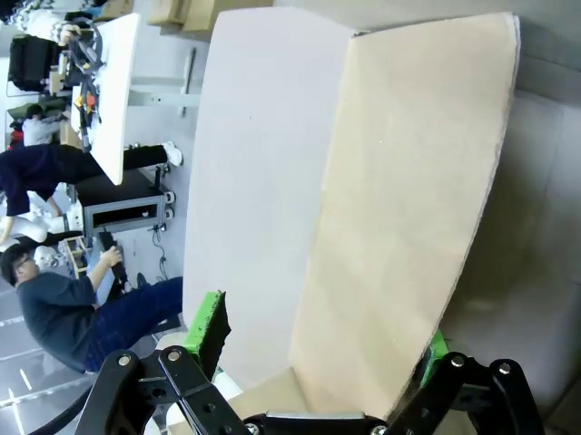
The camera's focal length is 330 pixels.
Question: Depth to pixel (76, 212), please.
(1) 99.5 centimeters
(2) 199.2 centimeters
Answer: 2

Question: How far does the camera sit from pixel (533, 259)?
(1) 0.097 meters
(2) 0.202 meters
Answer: 2

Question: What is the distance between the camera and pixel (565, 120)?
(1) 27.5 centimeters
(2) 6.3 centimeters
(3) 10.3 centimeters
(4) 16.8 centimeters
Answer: 4

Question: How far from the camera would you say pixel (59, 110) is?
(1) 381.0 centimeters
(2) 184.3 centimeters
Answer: 1

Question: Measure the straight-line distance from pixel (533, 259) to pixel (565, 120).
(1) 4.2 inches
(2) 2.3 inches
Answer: 1

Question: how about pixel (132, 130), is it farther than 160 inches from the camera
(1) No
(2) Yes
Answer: 1

